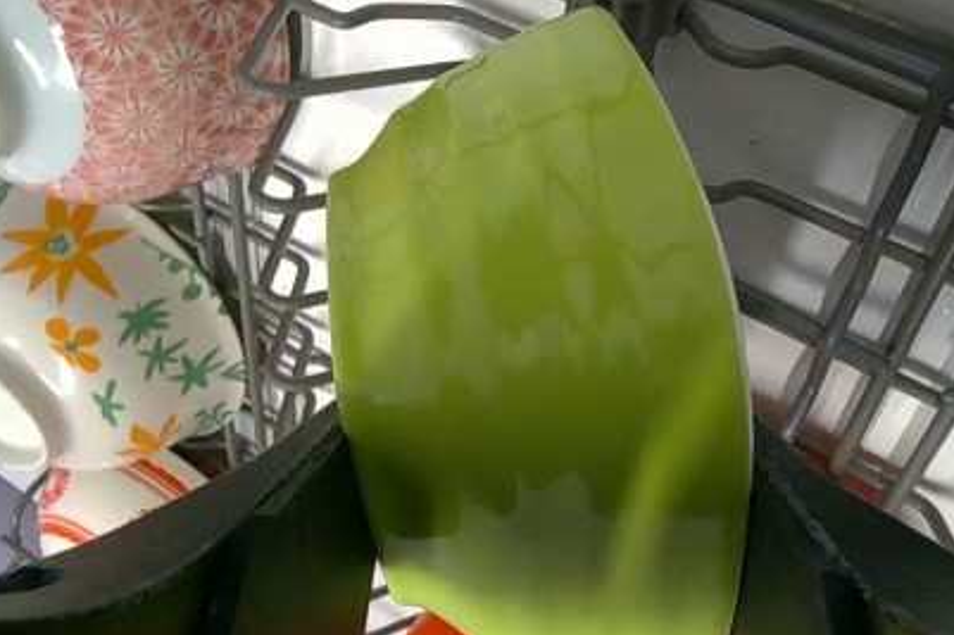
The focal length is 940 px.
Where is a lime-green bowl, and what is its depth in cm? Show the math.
Position in the image: (541, 369)
Endpoints: (338, 393), (735, 331)
Span in pixels = √((735 - 338)² + (393 - 331)²) = 402 px
Physical span ≈ 5.2 cm
Distance = focal length · physical span / span in pixels = 940 · 5.2 / 402 = 12.2 cm
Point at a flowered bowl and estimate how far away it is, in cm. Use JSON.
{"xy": [70, 346], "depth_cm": 27.5}
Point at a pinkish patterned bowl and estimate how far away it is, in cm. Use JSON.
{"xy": [51, 20], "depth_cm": 19.3}
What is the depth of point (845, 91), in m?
0.171
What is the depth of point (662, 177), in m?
0.108
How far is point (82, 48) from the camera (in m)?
0.197
